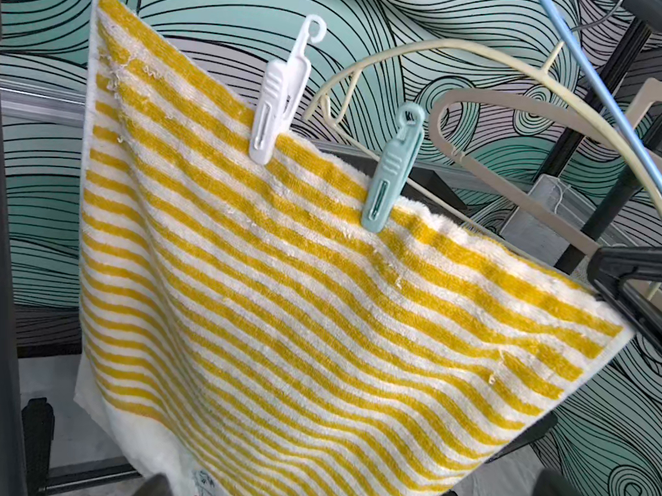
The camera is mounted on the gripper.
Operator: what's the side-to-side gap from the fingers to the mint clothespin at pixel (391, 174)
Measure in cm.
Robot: 1.9 cm right, approximately.
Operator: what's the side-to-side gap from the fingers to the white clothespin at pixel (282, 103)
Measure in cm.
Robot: 3.7 cm left, approximately.
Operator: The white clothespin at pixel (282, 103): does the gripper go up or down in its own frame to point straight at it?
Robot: Move up.
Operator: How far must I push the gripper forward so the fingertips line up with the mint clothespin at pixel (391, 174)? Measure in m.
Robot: The mint clothespin at pixel (391, 174): 0.149 m.
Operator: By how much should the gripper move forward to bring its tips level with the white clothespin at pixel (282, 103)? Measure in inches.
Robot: About 6.7 in, forward only.
